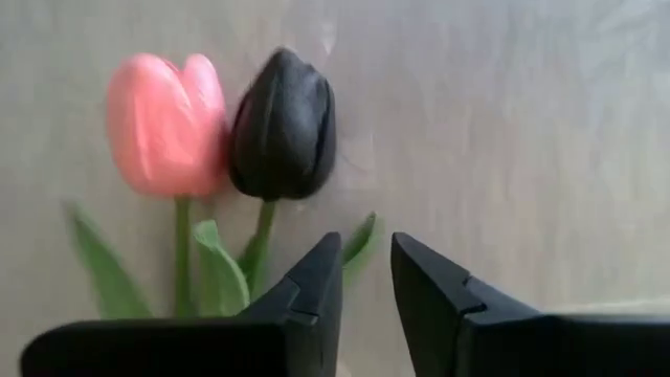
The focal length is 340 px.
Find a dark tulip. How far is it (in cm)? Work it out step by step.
Pixel: (283, 137)
Endpoints: (282, 48), (282, 197)
Apparent size = 197 − 48 = 149 px
Actual size ≈ 4.5 cm
Depth = focal length × actual size / apparent size = 340 × 4.5 / 149 = 10.3 cm
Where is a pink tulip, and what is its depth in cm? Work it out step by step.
Pixel: (165, 106)
Endpoints: (167, 61), (167, 195)
Apparent size = 195 − 61 = 134 px
Actual size ≈ 4.2 cm
Depth = focal length × actual size / apparent size = 340 × 4.2 / 134 = 10.7 cm
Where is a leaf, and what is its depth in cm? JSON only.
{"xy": [224, 289], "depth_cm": 11.3}
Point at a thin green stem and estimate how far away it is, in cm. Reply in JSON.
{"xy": [182, 202], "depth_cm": 11.6}
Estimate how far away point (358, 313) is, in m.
0.121
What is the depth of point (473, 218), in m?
0.124
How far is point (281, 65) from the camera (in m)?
0.099
